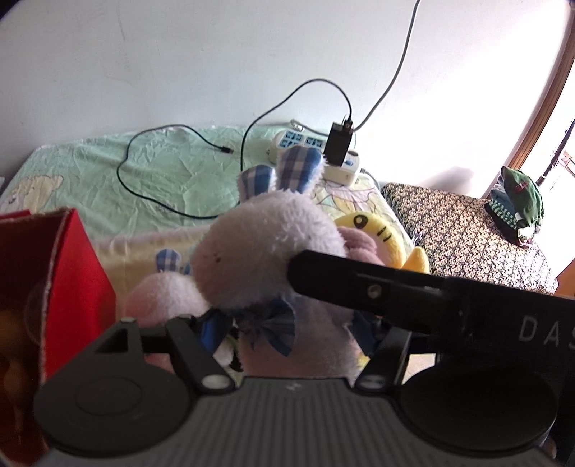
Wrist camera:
Quick one: pixel (451,217) or pixel (121,120), which is farther out from the camera?
Pixel (451,217).
How much depth separates pixel (168,193) from pixel (109,135)?
7.7 cm.
Distance between pixel (168,193) and pixel (109,135) please
27.4 cm.
does the camera sit more than 5 cm from pixel (187,359)
Reply YES or NO.
YES.
Now find how far pixel (121,120) is from pixel (187,359).
57.3 cm.
Tell me the distance from the viewpoint to pixel (260,132).
53.3 cm.
